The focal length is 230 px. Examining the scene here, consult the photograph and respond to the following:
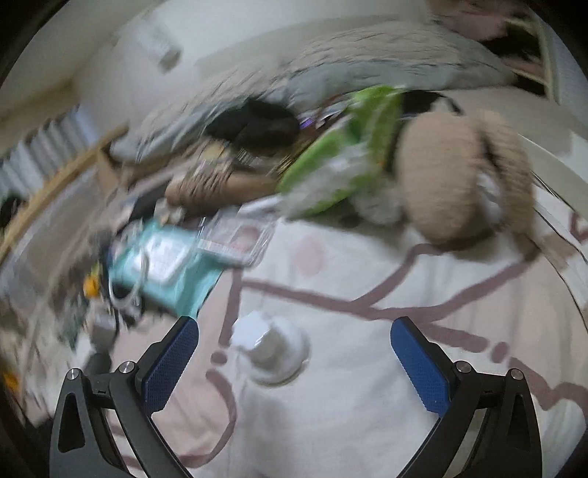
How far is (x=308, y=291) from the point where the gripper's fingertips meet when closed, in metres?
0.047

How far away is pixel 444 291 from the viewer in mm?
128

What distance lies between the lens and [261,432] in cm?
10.5

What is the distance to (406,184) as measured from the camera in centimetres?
17.2

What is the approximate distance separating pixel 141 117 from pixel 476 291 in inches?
61.33

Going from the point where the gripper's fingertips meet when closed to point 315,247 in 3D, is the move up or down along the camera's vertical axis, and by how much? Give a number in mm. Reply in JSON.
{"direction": "up", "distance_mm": 42}

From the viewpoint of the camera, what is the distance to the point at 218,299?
0.645ft

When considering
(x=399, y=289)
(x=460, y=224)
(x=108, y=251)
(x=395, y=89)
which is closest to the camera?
(x=460, y=224)

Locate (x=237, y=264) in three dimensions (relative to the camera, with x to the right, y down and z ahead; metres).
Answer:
(-0.057, 0.011, 0.220)

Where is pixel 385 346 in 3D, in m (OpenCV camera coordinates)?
(0.055, 0.057, 0.123)

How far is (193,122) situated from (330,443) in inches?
34.84

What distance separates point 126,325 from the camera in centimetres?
20.9

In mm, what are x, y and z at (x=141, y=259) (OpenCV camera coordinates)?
(-170, 7, 209)

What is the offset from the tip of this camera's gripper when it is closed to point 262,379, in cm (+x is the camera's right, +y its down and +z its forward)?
(-2.3, 4.7, 0.3)

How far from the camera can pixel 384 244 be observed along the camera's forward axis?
18.2 cm

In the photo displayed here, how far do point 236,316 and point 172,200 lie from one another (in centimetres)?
20.1

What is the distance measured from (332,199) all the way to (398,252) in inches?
2.94

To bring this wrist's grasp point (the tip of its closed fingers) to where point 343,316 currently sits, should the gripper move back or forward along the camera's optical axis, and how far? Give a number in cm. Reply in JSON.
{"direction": "forward", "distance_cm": 2.0}

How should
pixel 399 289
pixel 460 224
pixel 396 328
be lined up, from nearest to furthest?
pixel 396 328 → pixel 460 224 → pixel 399 289

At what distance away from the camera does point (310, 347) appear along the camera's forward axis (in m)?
0.141

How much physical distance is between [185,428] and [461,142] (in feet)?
0.885

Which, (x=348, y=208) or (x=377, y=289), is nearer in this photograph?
(x=377, y=289)

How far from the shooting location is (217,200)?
0.266 meters

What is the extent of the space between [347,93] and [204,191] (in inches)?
24.48

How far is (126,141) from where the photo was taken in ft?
2.210

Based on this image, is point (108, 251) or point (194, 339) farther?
point (108, 251)
